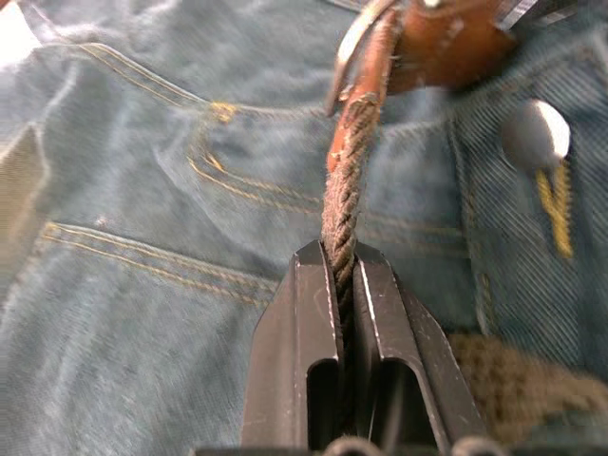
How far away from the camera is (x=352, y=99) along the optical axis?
8.2cm

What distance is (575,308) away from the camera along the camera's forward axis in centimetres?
8.8

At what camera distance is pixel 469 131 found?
11.2 centimetres

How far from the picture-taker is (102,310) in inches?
5.83

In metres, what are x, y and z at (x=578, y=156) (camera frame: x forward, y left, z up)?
(0.089, -0.066, 0.017)

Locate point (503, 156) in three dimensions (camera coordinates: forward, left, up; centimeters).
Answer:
(10.4, -5.5, 1.9)

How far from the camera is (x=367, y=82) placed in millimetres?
82

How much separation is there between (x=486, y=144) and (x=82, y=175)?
0.613ft

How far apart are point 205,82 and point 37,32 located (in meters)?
0.21

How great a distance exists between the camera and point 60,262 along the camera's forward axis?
171mm

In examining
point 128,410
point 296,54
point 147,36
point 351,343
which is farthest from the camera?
point 147,36

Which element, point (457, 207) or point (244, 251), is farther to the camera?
point (244, 251)

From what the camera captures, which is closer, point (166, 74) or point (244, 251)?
point (244, 251)

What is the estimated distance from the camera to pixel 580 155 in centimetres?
8.9

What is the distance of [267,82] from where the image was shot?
0.541ft

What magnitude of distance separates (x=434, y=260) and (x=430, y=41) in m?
0.06

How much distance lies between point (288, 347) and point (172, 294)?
9.1cm

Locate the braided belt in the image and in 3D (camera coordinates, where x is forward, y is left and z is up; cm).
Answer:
(345,181), at (7.8, -0.9, 0.9)
